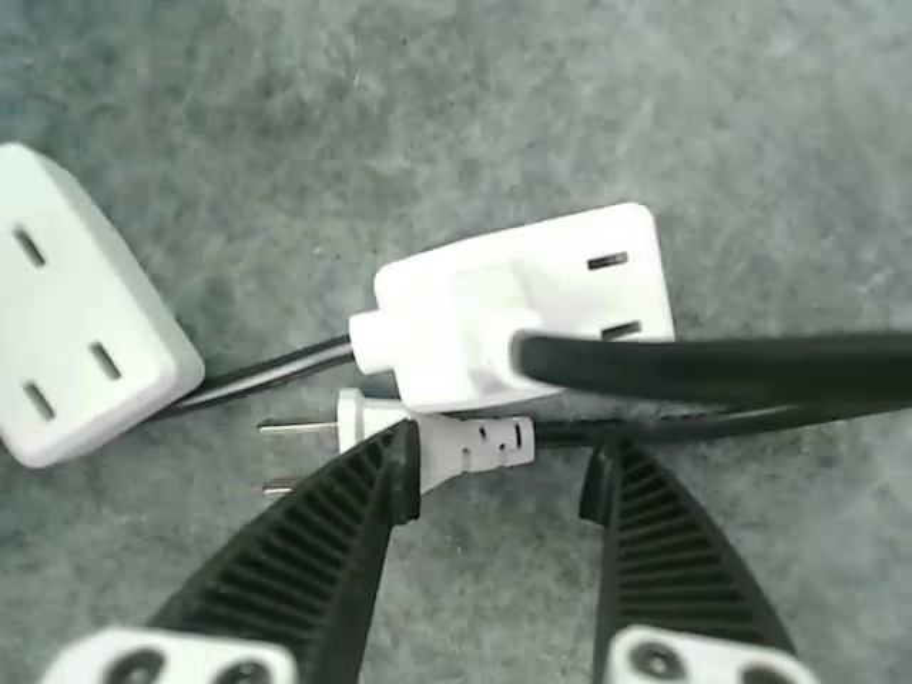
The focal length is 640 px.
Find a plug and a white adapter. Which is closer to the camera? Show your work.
Plug: at (476, 445), depth ≈ 12.7 cm
White adapter: at (580, 274), depth ≈ 10.7 cm
Comparison: 10.7 < 12.7
Closer: white adapter
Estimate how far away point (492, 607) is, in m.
0.136
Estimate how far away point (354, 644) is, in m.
0.093
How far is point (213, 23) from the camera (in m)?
0.119
